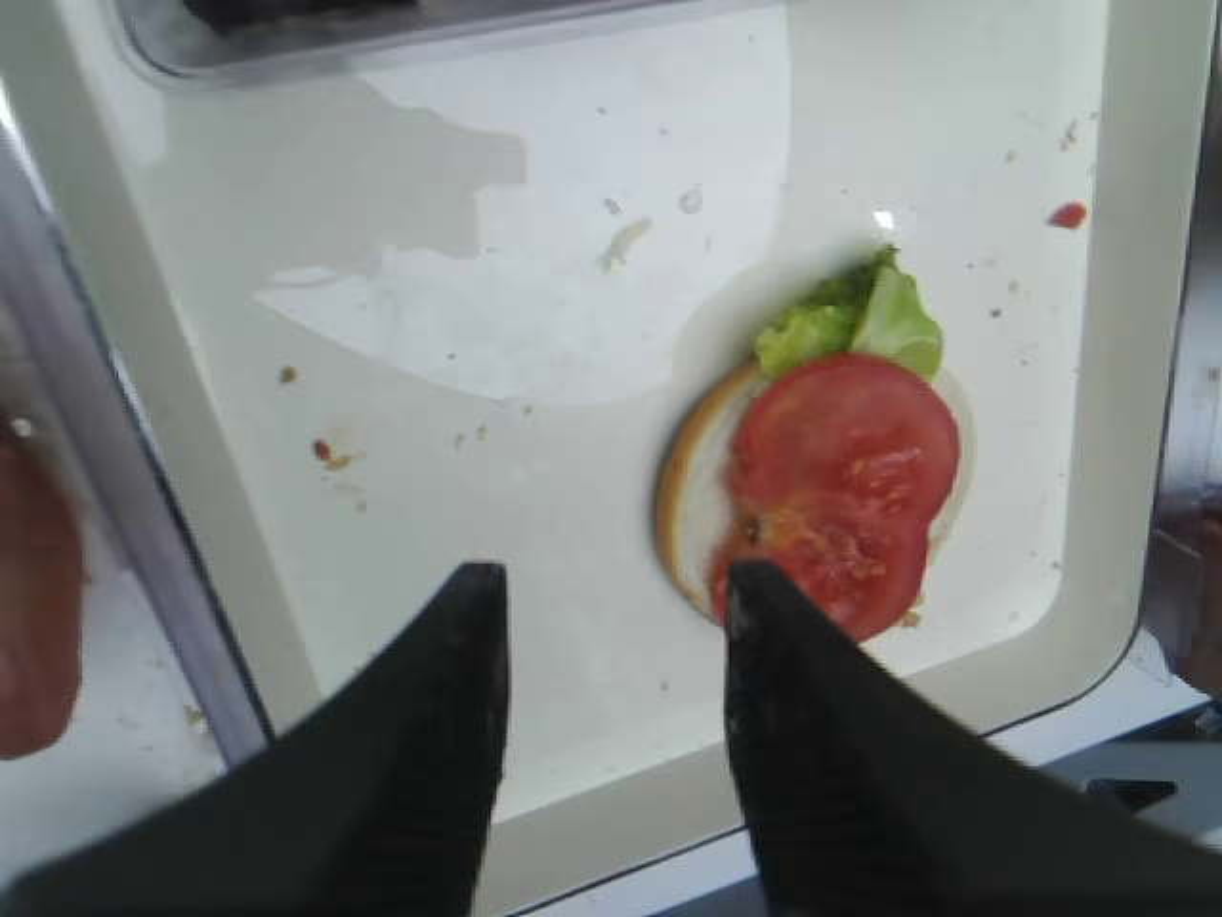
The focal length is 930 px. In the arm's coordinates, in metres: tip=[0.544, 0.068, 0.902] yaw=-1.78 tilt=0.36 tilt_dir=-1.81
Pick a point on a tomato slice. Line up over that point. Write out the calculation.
Tomato slice: at (846, 449)
Going straight down, the gripper lands at: (442, 362)
Gap right in the image ≈ 0.092 m
Gap up in the image ≈ -0.024 m
Image right, in the arm's axes = (cos(yaw), sin(yaw)) = (cos(-1.78), sin(-1.78)) = (-0.208, -0.978)
Image up, in the arm's axes = (-sin(yaw), cos(yaw)) = (0.978, -0.208)
Move = gap right * image right + gap up * image up = 0.092 * (-0.208, -0.978) + (-0.024) * (0.978, -0.208) = (-0.043, -0.085) m
Goal = tip + move = (0.544, 0.068) + (-0.043, -0.085) = (0.501, -0.017) m
Distance to move = sqrt((-0.043)^2 + (-0.085)^2) = 0.095 m
Lined up before moving (within 0.02 m)? 0.095 >= 0.02, so no
